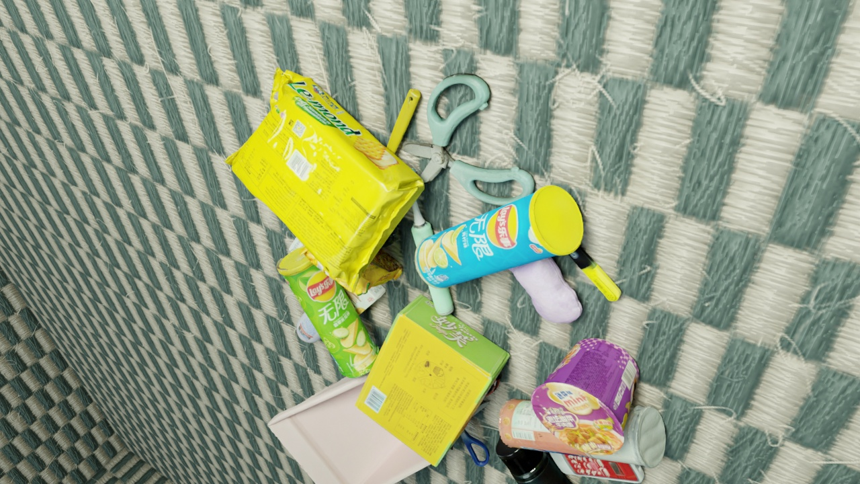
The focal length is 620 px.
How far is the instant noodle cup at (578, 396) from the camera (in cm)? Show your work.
Edges: (586, 338), (586, 455)
Physical size across the view ≈ 13.7 cm
Size in pixels = 455 - 338 = 117 px
Depth = focal length · physical size / size in pixels = 620 · 13.7 / 117 = 72.6 cm
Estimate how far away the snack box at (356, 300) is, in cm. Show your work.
Edges: (296, 238), (372, 305)
Physical size across the view ≈ 15.7 cm
Size in pixels = √((372 - 296)² + (305 - 238)²) = 101 px
Depth = focal length · physical size / size in pixels = 620 · 15.7 / 101 = 96.4 cm
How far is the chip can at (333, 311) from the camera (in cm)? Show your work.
Edges: (293, 251), (368, 372)
Physical size across the view ≈ 21.7 cm
Size in pixels = √((368 - 293)² + (372 - 251)²) = 142 px
Depth = focal length · physical size / size in pixels = 620 · 21.7 / 142 = 94.7 cm
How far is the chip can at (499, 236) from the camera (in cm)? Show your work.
Edges: (415, 259), (581, 213)
Physical size across the view ≈ 19.3 cm
Size in pixels = √((581 - 415)² + (259 - 213)²) = 172 px
Depth = focal length · physical size / size in pixels = 620 · 19.3 / 172 = 69.6 cm
